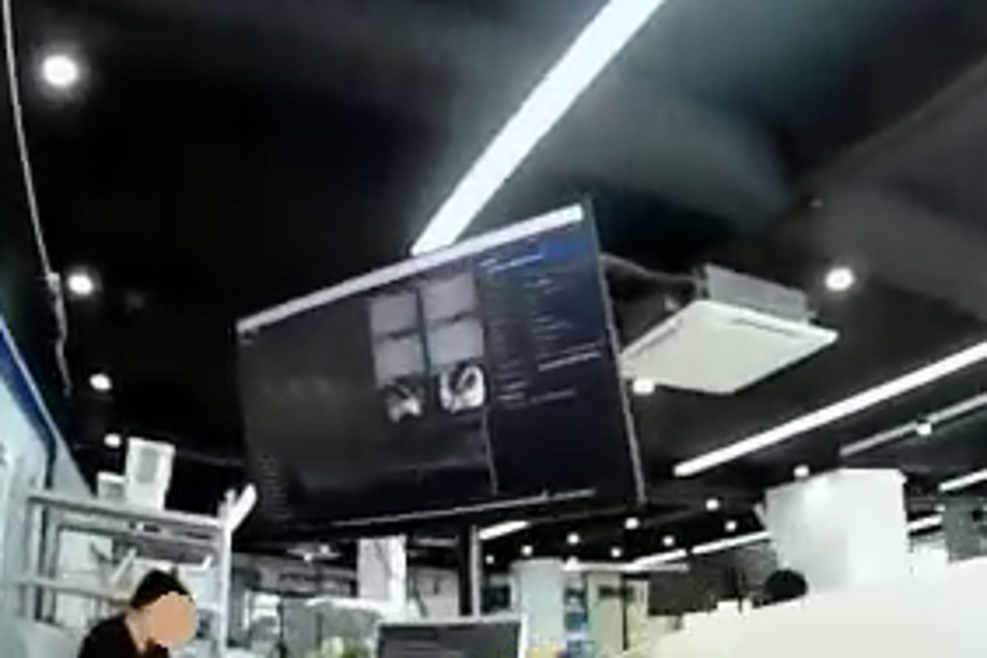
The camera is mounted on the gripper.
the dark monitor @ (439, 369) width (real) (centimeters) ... 32.7
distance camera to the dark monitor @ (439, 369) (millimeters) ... 901
